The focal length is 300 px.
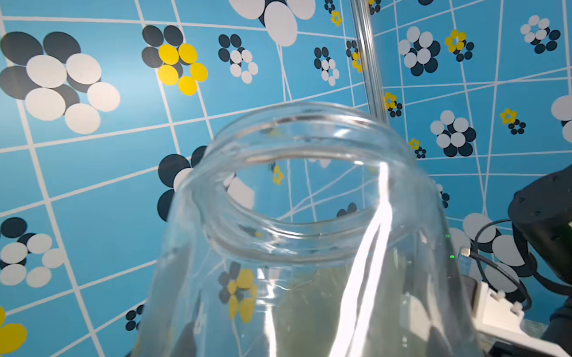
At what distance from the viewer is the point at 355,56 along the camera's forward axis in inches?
32.07

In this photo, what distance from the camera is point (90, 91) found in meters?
0.439

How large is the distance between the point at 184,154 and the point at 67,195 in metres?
0.173

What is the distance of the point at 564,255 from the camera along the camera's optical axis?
0.647 feet

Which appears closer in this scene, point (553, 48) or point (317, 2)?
point (553, 48)

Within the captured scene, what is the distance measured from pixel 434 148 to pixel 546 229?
62.9 centimetres

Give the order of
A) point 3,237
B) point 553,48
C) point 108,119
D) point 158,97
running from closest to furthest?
point 3,237, point 108,119, point 158,97, point 553,48

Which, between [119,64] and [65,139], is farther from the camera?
[119,64]

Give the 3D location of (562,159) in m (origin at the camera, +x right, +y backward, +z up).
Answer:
(0.571, -0.582, 0.036)

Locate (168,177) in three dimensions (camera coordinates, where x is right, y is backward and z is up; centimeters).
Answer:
(-19.5, -51.2, 0.3)

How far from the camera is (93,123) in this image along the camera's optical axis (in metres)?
0.441

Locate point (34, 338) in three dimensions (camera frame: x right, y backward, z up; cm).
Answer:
(-32.5, -40.9, -19.5)

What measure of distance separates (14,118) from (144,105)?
15.5 cm

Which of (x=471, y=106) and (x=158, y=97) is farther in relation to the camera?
(x=471, y=106)

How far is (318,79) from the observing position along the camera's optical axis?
2.402ft

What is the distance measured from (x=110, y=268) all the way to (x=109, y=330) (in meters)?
0.086

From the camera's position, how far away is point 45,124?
1.336 feet

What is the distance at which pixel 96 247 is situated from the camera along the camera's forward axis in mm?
447

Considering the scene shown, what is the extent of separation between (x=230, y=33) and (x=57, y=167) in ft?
1.183

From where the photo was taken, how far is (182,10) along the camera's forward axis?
0.521m

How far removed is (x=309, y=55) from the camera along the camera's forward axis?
2.333 ft

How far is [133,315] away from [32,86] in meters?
0.333

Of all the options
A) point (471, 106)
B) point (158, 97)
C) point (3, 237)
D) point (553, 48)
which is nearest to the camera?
point (3, 237)
